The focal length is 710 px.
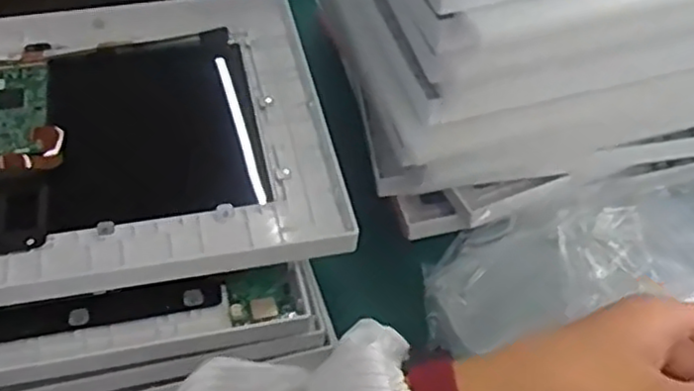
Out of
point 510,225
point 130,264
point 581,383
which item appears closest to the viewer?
point 581,383

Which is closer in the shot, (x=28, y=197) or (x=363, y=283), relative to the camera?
(x=28, y=197)

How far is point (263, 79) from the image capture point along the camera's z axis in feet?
1.759

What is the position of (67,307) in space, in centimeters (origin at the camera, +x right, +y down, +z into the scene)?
(-17.0, 6.8, 42.4)

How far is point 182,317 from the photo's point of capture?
0.433 metres

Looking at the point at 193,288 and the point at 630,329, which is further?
the point at 193,288

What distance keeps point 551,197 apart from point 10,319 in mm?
379

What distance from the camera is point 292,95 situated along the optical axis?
51.9cm

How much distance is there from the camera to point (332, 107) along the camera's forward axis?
0.531 metres

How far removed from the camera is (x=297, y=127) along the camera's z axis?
50.1 cm

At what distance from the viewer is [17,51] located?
1.745 ft

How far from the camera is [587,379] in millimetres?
306

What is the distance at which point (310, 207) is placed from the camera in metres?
0.460

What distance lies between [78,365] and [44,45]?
0.264 m

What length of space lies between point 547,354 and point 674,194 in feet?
0.914

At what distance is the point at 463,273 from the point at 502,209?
5.8 centimetres

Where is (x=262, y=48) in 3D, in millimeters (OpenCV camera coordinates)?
(-67, -117, 566)

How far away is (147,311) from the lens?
432 millimetres

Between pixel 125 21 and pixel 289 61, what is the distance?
0.140 meters

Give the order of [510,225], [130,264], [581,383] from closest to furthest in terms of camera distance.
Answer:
[581,383] → [130,264] → [510,225]

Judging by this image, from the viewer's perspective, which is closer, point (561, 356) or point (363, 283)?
point (561, 356)

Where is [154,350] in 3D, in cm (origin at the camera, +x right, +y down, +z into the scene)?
(-11.4, 9.2, 41.5)

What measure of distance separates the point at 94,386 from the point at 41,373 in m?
0.035
